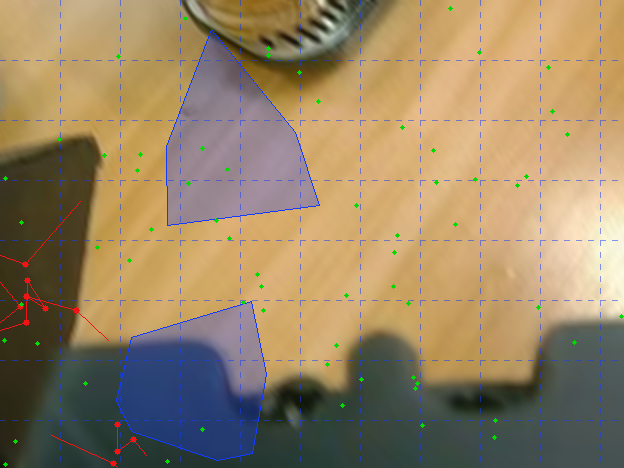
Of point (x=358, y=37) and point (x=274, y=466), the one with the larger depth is point (x=358, y=37).
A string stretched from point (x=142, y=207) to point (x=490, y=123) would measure 6.0 inches.
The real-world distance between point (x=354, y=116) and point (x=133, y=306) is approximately 4.8 inches.
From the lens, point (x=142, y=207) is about 12.1 inches away.
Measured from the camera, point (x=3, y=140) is 12.7 inches away.
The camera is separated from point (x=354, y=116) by 12.1 inches.
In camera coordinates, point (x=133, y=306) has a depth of 11.6 inches.
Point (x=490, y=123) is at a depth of 11.8 inches.
